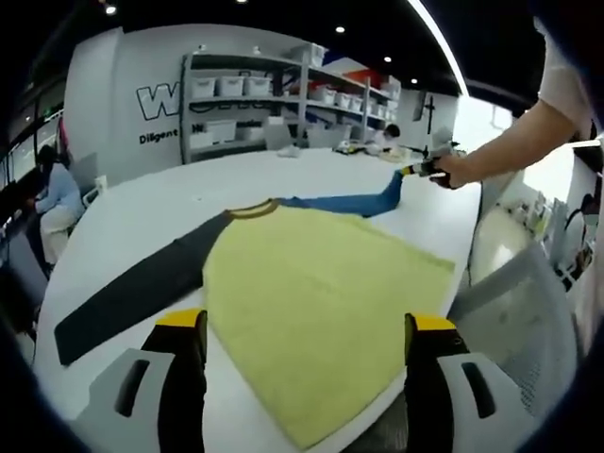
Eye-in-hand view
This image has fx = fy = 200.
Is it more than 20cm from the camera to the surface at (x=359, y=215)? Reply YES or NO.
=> YES
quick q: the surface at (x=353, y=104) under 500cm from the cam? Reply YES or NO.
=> YES
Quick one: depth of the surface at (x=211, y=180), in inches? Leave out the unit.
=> 25.5
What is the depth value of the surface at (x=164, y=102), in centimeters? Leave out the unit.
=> 165.2
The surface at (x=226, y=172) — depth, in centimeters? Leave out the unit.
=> 74.9
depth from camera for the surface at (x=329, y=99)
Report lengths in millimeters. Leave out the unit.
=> 2655
